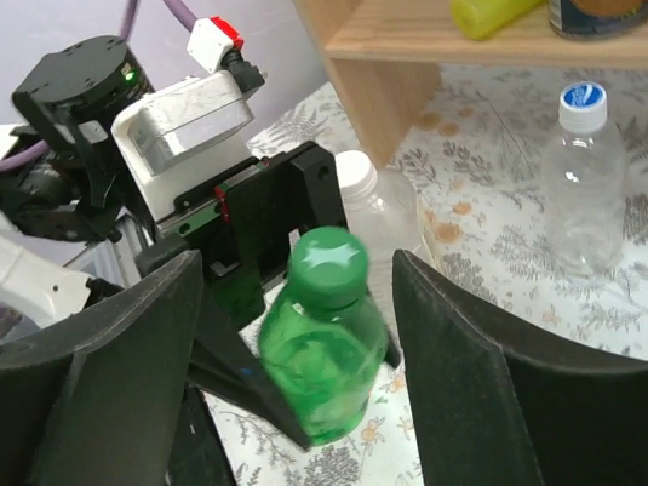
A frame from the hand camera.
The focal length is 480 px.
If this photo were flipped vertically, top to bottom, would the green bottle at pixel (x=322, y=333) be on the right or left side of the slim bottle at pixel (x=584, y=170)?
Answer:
left
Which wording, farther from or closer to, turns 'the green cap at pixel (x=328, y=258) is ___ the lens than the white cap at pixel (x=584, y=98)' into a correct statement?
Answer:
closer to
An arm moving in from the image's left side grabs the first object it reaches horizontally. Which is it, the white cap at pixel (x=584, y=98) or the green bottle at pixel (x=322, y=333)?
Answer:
the green bottle
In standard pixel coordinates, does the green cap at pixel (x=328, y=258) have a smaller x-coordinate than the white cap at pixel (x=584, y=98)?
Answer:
yes
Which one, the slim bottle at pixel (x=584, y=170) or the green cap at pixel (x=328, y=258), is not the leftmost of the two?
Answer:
the slim bottle
